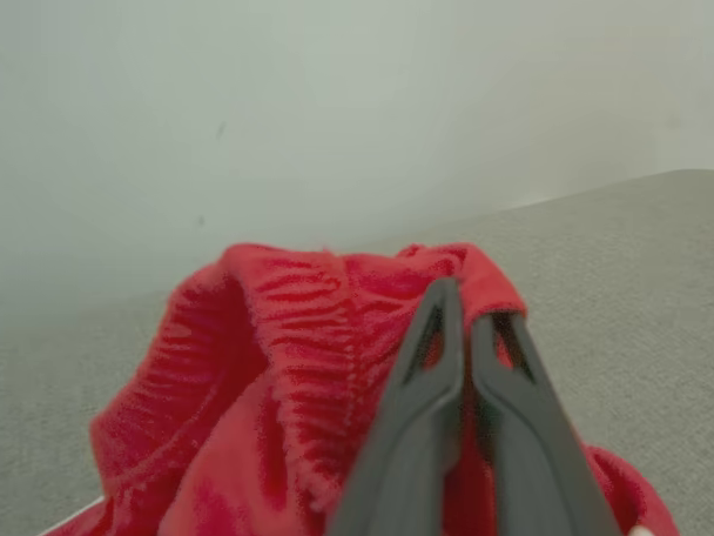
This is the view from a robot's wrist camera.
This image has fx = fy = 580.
[request] From this vantage point, how far off is the point at (24, 100) (inches)?
[reply] 18.8 inches
[request] Could you figure out which of the point at (686, 254) and the point at (6, 454) is farther away?
[reply] the point at (686, 254)
[request] From the camera, how far is the point at (362, 181) (inches)?
[reply] 26.8 inches
[request] Report the depth value at the point at (550, 14). [inches]
[reply] 23.9 inches
[request] Give me the range from the camera to the point at (470, 53). [inches]
[reply] 25.8 inches
[request] The point at (237, 104) is how far from the camera (inches)?
[reply] 22.1 inches
[request] Tell me the distance between the point at (686, 254) and the point at (470, 53). [inches]
[reply] 14.7 inches
[request] Could you tell me how far apart the point at (237, 104) and the point at (550, 14) really are (inches)?
[reply] 14.0 inches
